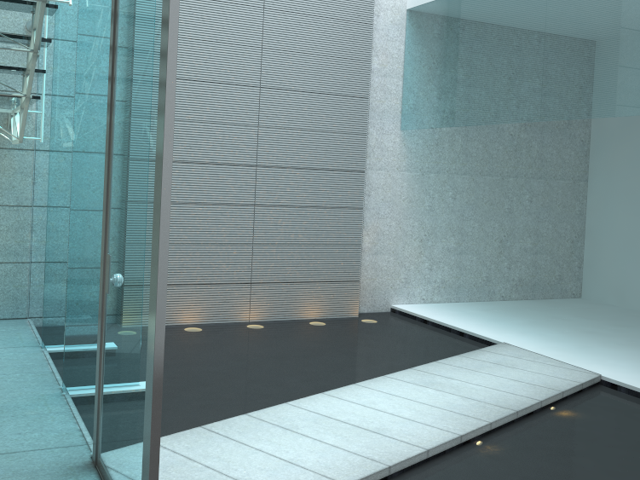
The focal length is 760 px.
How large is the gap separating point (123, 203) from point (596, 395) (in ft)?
10.2

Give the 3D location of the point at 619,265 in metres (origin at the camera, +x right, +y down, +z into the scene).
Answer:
(2.92, 0.25, 7.42)

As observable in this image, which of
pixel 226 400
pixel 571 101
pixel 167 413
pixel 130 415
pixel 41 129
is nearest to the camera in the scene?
pixel 130 415

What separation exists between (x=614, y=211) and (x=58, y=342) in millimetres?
5576

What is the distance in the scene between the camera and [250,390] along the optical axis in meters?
4.17

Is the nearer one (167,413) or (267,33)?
(167,413)

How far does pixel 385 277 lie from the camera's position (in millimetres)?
6791

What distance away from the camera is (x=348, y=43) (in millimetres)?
6197

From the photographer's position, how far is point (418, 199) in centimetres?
687

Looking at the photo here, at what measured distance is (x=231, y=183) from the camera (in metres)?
5.86

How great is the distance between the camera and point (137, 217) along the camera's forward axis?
7.77 ft

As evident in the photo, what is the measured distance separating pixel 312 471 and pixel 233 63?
3671 mm

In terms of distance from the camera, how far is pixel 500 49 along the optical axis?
18.0 ft

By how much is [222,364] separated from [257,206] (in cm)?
165

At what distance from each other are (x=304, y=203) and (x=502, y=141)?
226 cm

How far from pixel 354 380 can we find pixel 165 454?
166cm

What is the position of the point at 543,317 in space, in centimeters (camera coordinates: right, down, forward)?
(193, 67, 659)

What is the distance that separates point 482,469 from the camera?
3218mm

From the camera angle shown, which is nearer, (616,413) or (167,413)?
(167,413)

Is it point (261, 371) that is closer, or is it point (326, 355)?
point (261, 371)

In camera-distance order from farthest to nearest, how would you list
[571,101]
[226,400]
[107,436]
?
[571,101] > [226,400] > [107,436]

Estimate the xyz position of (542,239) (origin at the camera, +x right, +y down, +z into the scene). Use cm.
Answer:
(222, -1, 756)

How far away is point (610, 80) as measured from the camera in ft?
15.0
